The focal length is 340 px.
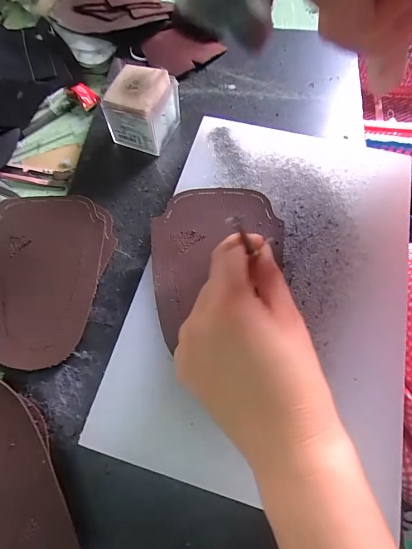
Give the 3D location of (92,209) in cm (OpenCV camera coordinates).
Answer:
(-10.6, -6.1, 30.9)

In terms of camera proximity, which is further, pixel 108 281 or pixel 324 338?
pixel 108 281

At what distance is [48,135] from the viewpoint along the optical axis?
383mm

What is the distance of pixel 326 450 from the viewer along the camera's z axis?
0.156 m

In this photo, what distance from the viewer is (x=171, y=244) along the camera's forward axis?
0.270m

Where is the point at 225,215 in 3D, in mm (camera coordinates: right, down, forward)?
(16, -50, 283)

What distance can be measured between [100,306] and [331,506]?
0.210 meters

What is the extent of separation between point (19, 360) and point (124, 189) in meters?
0.178

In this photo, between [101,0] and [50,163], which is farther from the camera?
[101,0]

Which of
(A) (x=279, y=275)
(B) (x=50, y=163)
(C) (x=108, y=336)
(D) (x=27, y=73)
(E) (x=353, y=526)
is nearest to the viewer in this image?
(E) (x=353, y=526)

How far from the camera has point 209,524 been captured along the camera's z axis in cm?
22.8

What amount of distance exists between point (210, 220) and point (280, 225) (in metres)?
0.057

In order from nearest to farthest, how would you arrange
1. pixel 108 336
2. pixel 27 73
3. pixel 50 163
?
pixel 108 336 < pixel 50 163 < pixel 27 73

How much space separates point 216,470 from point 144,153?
29.1 centimetres

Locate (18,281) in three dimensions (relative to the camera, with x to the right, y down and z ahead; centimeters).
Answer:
(-16.2, 0.6, 28.6)

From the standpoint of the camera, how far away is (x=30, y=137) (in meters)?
0.381

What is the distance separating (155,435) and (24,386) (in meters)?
0.115

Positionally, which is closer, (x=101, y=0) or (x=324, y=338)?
(x=324, y=338)

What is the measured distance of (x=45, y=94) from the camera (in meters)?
0.399

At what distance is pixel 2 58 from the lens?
0.396 meters

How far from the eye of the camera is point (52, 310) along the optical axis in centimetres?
27.8

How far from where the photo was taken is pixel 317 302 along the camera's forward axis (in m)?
0.254

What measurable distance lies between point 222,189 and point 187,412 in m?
0.179
